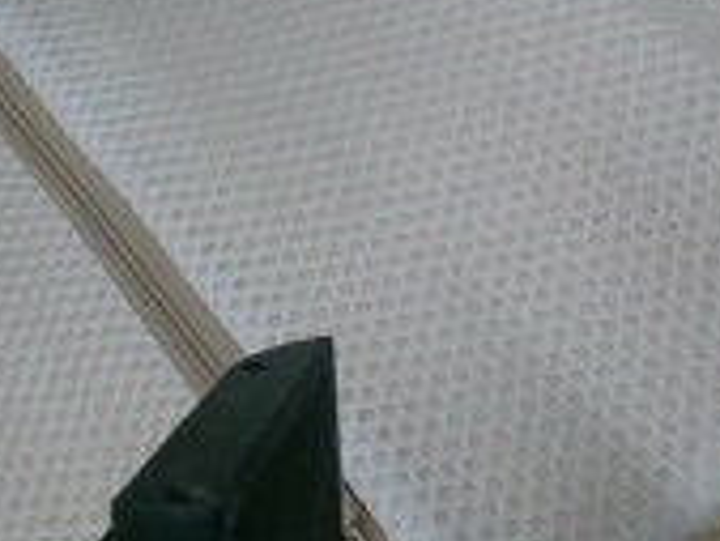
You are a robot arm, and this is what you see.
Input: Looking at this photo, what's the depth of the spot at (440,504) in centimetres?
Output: 16.1 cm.
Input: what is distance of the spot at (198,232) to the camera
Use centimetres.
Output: 19.6 cm.
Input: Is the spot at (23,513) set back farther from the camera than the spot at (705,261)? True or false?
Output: True.
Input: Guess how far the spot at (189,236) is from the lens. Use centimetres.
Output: 19.6 cm.
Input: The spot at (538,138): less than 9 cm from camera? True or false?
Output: False.
